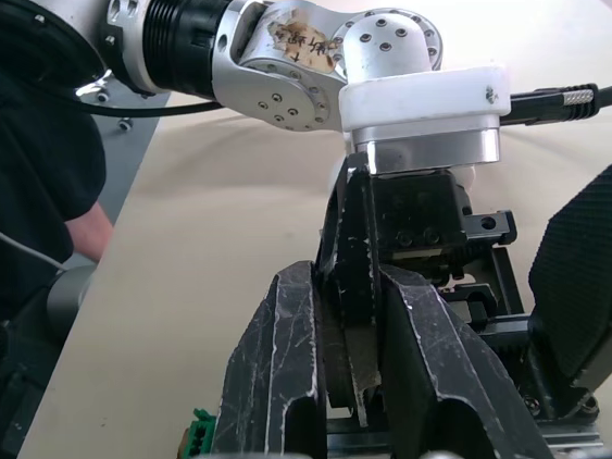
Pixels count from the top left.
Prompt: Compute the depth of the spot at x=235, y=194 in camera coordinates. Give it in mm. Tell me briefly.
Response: Maybe 257 mm.

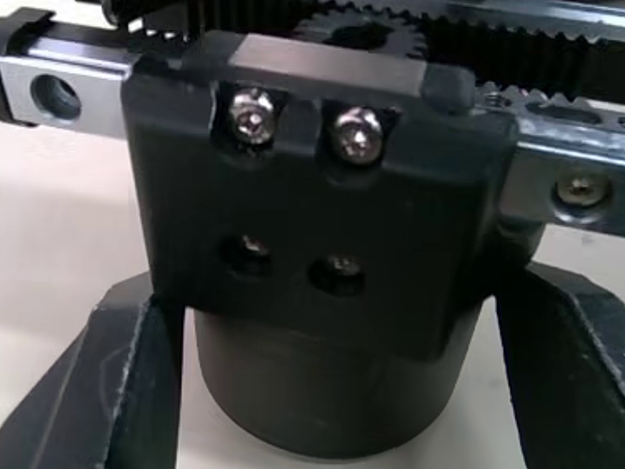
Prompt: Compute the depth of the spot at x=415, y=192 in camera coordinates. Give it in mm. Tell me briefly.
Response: Maybe 62 mm.

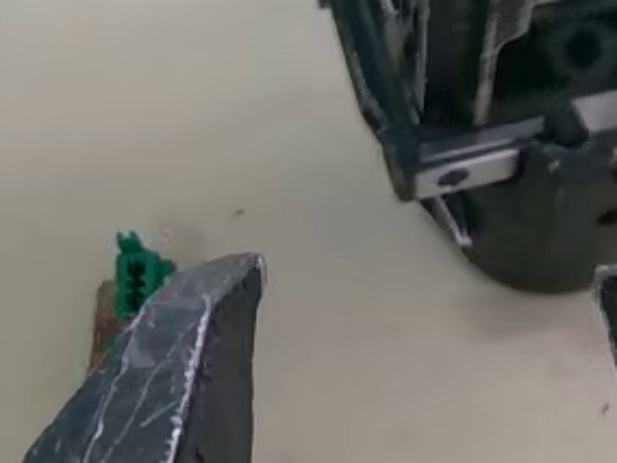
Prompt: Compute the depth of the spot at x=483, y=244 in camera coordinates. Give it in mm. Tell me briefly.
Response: Maybe 180 mm.

